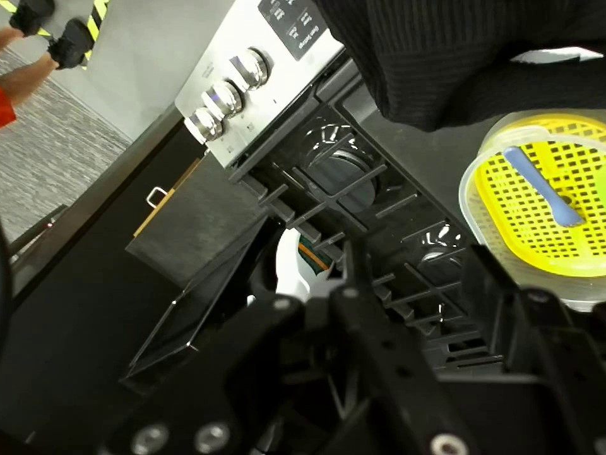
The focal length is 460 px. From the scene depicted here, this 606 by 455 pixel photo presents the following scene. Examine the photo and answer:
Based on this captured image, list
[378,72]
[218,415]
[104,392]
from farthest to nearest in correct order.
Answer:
[104,392]
[378,72]
[218,415]

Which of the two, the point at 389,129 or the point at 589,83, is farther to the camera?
the point at 389,129

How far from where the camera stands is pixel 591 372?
8.6 cm

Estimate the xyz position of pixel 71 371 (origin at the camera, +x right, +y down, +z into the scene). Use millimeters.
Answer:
(-519, 324, 1086)

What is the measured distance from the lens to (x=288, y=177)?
2.310 ft

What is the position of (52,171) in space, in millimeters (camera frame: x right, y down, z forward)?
(-1172, -263, 2273)

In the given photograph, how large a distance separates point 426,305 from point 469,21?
1.844 ft

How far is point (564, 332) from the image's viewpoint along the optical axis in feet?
0.33

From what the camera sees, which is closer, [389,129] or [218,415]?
[218,415]

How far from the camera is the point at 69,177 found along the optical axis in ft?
7.39

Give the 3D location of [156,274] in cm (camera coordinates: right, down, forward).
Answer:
(-39.0, 12.6, 127.6)

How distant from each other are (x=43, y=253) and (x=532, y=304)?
4.029ft

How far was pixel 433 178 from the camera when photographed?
574 mm

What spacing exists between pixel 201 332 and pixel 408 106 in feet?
1.76

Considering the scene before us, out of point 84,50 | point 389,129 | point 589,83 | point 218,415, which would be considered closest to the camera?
point 218,415

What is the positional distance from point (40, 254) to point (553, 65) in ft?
3.81

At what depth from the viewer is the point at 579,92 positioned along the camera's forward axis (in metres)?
0.35

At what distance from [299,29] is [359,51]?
0.487 ft

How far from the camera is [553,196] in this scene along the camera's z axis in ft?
1.52

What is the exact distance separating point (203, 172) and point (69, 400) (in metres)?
0.60

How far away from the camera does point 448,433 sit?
2.75 inches

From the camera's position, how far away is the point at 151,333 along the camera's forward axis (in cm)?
117.5

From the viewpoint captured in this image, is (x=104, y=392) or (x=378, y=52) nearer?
(x=378, y=52)
